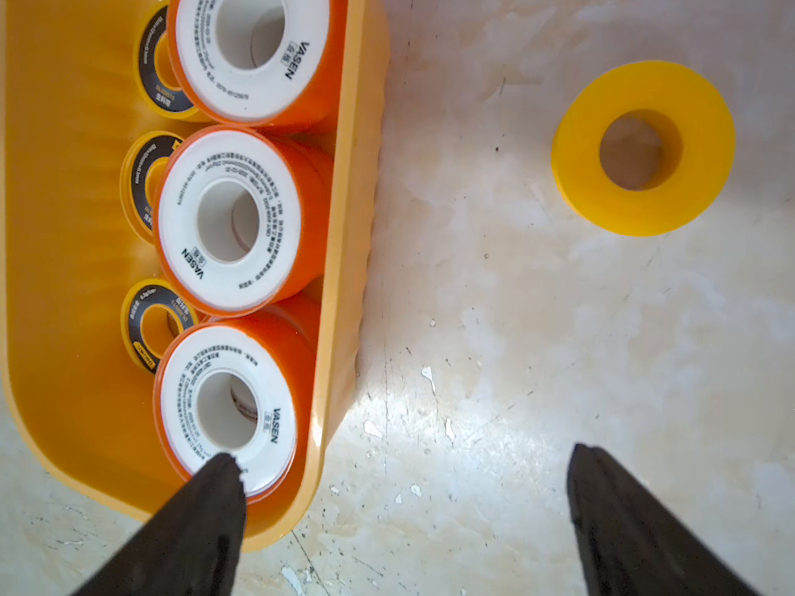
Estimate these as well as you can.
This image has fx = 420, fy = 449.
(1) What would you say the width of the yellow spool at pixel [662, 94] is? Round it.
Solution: 6 cm
